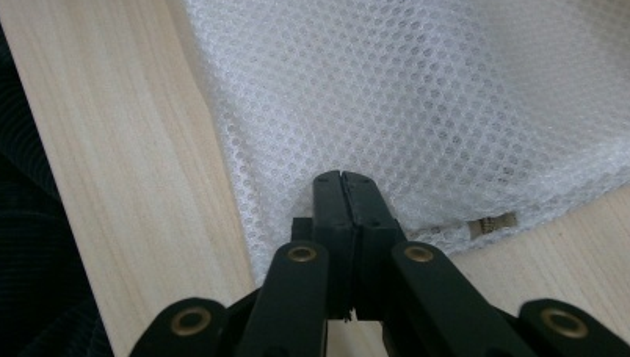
Give me the range from the camera to point <157, 100>. Answer: The depth of point <157, 100> is 12.7 cm.
Find the distance between point <343, 215> and the camera. Answer: The range from the camera to point <343, 215> is 7.5 cm.
Along the viewing direction, how far away is point <427, 54>? Answer: In this image, the depth of point <427, 54> is roughly 12.0 cm.
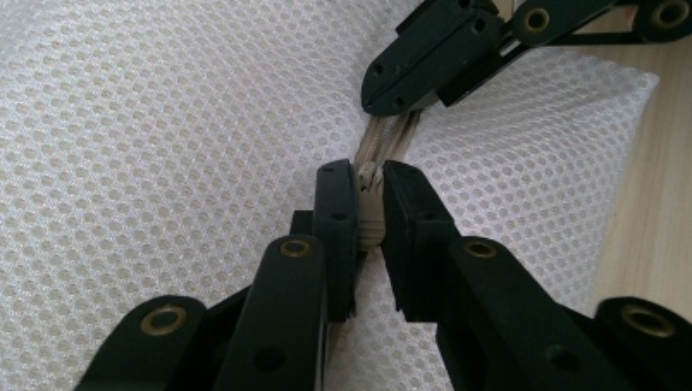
Give me the range from the camera to point <171, 42>. Answer: The depth of point <171, 42> is 11.6 cm.
Find the distance between point <112, 100> and the camera. Answer: The range from the camera to point <112, 100> is 10.8 cm.
Along the viewing direction, how far away is point <16, 281>? Answer: In this image, the depth of point <16, 281> is roughly 9.3 cm.
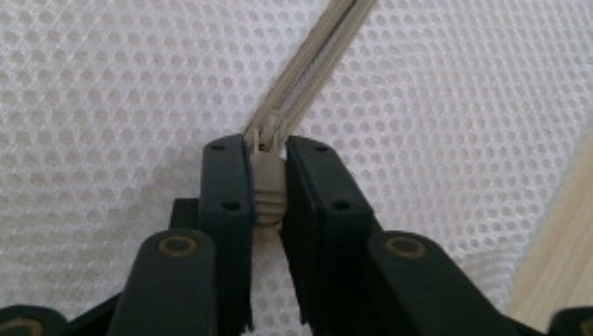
Give me the range from the camera to point <425, 145>. Answer: The depth of point <425, 145> is 13.5 cm.
Find the distance between point <283, 205> and the camera. Answer: The range from the camera to point <283, 205> is 9.8 cm.
Along the viewing direction, how far away is point <387, 70>? Answer: In this image, the depth of point <387, 70> is roughly 13.4 cm.
